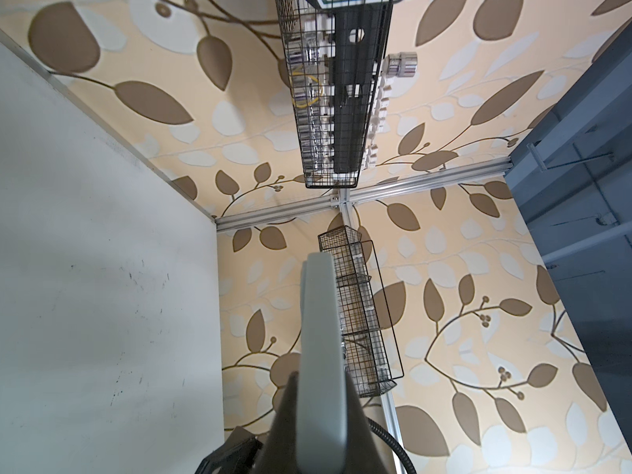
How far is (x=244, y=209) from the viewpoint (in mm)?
832

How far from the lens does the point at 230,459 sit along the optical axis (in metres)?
0.20

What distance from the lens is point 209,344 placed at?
0.65 metres

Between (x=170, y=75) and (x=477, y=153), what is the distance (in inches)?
31.18

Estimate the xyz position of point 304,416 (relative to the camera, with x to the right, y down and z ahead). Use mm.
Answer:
(-3, 38, 60)

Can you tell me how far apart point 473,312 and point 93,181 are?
0.87 meters

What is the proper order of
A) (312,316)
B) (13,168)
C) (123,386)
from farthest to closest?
(123,386) → (13,168) → (312,316)

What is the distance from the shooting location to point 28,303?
0.29m

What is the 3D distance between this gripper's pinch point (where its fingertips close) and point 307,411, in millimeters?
37

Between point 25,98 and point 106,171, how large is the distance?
0.395 ft

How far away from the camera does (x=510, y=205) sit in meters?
0.81

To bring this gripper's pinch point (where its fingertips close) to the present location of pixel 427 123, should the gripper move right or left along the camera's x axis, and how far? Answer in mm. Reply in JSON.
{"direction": "right", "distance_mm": 264}

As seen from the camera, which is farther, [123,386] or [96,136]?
[96,136]

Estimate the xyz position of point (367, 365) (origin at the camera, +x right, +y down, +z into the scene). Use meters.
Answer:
(0.129, 0.302, 0.660)

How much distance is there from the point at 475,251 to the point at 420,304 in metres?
0.23

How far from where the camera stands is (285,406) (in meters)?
0.07

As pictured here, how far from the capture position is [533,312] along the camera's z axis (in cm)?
70.1

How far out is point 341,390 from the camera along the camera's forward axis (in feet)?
0.21

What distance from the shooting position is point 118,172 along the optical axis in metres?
0.45

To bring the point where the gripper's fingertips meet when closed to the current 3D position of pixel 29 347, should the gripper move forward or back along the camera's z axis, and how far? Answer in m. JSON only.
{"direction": "forward", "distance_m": 0.187}

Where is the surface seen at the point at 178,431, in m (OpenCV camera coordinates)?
(-0.248, 0.330, 0.481)

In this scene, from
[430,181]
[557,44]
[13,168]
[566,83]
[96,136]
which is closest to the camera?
[13,168]

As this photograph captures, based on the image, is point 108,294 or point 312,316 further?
point 108,294

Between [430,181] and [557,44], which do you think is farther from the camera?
[430,181]

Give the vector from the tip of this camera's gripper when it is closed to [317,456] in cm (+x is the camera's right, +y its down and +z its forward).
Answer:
(-0.1, -0.8, -3.8)

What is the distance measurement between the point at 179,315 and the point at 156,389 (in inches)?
5.30

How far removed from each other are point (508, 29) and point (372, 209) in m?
0.50
